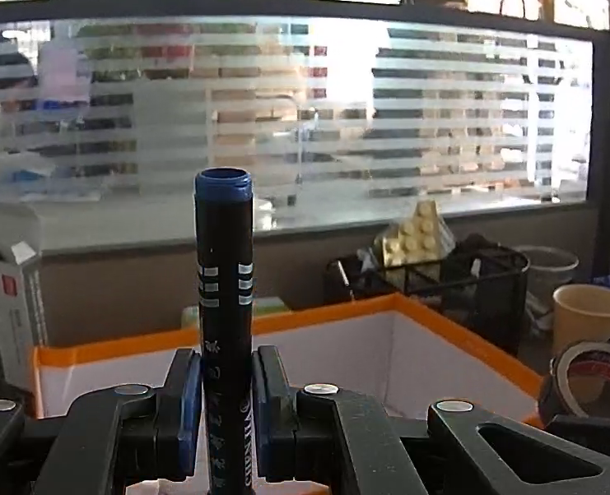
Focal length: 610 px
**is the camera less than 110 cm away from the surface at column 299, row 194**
Yes

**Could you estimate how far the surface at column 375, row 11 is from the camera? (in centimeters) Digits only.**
55.0

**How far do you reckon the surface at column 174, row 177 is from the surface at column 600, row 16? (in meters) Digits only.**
4.524

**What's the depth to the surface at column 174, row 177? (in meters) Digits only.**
0.519

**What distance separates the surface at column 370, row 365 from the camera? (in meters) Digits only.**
0.491

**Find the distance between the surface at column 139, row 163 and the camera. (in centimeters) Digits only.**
50.4

